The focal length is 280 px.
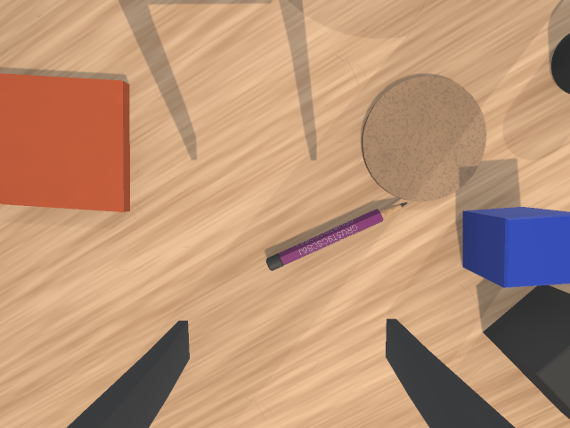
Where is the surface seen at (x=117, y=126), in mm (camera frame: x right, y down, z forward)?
(-123, -64, 201)

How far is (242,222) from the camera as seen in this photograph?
0.216 meters

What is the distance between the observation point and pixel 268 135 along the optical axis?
0.208m

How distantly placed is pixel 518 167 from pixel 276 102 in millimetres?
188

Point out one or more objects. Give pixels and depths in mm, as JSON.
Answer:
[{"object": "tile", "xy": [64, 143], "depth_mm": 204}, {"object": "block", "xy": [517, 245], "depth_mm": 170}, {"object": "pencil", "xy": [331, 236], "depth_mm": 206}, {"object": "coaster", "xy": [424, 139], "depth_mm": 202}]

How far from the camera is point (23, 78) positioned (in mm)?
199

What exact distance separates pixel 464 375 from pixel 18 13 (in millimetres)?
443

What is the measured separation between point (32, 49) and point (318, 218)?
247mm

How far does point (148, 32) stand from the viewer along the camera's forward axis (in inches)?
7.93

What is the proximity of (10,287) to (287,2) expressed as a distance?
1.023 ft

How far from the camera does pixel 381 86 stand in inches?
7.97

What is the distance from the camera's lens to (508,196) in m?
0.210

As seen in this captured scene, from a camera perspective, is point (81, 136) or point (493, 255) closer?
point (493, 255)

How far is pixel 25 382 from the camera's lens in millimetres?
237

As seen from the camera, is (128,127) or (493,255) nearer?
(493,255)

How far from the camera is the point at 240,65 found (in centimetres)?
20.3

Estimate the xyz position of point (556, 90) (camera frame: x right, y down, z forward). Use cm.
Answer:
(19.7, -8.9, 20.0)
